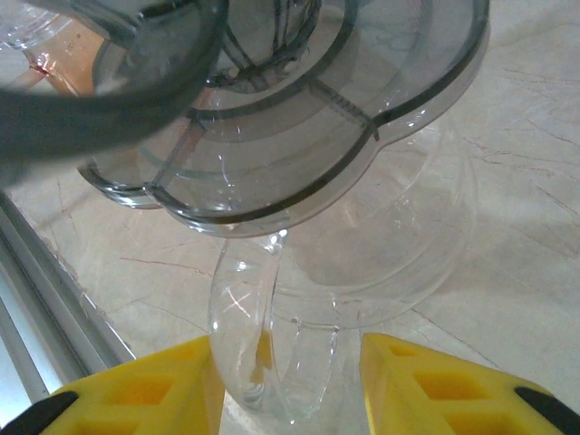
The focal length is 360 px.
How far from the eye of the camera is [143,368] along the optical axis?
2.83 inches

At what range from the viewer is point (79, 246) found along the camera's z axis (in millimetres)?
222

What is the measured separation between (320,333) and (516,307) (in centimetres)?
7.3

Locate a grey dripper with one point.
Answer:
(299, 118)

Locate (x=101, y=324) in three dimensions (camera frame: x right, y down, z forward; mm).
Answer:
(-98, 57, 189)

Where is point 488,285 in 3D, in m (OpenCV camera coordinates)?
(0.076, 0.025, 0.132)

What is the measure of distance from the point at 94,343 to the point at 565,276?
0.697ft

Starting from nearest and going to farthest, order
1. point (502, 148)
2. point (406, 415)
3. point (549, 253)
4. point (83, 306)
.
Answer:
point (406, 415)
point (549, 253)
point (502, 148)
point (83, 306)

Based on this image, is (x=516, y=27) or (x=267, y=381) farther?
(x=516, y=27)

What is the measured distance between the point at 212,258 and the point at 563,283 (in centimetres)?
14.7

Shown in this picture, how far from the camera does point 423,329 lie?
13.3cm

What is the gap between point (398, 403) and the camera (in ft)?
0.21

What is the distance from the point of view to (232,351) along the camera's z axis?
0.14m

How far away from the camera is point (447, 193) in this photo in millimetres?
153

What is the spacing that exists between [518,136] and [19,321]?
0.931 feet

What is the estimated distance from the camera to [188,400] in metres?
0.06

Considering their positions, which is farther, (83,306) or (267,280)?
(83,306)

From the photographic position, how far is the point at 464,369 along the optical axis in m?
0.07
